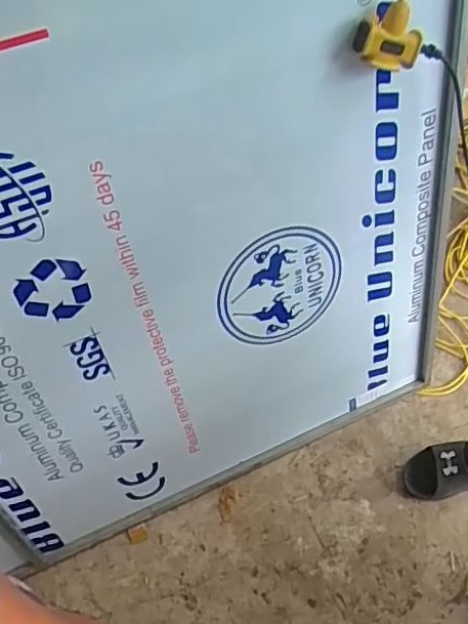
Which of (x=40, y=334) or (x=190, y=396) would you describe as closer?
(x=40, y=334)

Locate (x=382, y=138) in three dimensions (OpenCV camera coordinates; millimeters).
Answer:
(246, -286, 961)

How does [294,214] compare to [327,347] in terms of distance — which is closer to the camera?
[294,214]

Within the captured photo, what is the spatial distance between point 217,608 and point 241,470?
0.285 metres

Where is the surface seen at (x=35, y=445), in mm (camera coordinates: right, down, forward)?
(-354, 237, 1024)

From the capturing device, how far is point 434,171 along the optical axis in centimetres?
104.6

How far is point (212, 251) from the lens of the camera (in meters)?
0.933

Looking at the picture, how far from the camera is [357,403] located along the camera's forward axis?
4.451 ft

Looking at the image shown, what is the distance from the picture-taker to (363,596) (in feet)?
3.830

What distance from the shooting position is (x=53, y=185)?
75.7 cm

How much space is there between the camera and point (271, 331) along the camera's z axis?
109.7cm

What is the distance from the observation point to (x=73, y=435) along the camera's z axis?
1047 mm

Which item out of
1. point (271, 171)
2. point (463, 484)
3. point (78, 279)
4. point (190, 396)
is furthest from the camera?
point (463, 484)

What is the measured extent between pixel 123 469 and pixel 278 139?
69.7 centimetres

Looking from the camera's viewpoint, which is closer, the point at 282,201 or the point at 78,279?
the point at 78,279

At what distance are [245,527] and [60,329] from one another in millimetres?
636

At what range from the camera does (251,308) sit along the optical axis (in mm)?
1043

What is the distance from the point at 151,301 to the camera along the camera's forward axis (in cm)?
94.2

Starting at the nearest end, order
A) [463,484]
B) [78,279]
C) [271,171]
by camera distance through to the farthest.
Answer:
[78,279] < [271,171] < [463,484]

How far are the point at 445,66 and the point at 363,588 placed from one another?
0.994m

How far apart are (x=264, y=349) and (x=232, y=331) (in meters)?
0.093

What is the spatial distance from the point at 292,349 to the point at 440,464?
44.2cm

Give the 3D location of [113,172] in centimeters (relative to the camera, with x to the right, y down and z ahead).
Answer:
(-15.9, -18.3, 76.9)
